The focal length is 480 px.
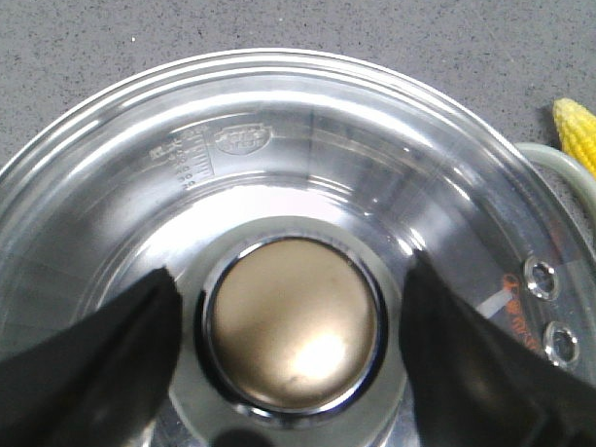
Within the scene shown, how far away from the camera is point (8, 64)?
1.167ft

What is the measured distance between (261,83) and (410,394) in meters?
0.13

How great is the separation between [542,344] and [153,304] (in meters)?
0.16

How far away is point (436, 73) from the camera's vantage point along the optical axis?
379 millimetres

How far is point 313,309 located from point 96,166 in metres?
0.12

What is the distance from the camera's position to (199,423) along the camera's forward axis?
11.4cm

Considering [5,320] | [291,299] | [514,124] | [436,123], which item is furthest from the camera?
[514,124]

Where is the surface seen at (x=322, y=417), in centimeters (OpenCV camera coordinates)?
(0.5, 4.2, 10.7)

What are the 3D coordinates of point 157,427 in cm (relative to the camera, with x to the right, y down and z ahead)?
(-3.3, 4.8, 11.7)

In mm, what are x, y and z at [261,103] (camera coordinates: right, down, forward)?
(-16, -51, 202)

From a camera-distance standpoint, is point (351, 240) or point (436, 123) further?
point (436, 123)

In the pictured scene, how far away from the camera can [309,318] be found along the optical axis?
110mm

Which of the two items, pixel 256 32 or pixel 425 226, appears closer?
pixel 425 226

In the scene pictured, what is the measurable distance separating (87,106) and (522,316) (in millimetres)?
191

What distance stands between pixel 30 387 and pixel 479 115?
36.4cm

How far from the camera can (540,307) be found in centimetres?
19.1

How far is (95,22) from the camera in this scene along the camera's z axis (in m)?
0.38

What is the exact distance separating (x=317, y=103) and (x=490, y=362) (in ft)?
0.48

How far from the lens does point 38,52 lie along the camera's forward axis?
1.186ft

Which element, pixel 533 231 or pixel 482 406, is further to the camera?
pixel 533 231

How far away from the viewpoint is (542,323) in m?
0.19

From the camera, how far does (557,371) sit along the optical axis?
77 millimetres

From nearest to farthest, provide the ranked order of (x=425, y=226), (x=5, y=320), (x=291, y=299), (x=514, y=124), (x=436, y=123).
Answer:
(x=291, y=299) → (x=5, y=320) → (x=436, y=123) → (x=425, y=226) → (x=514, y=124)
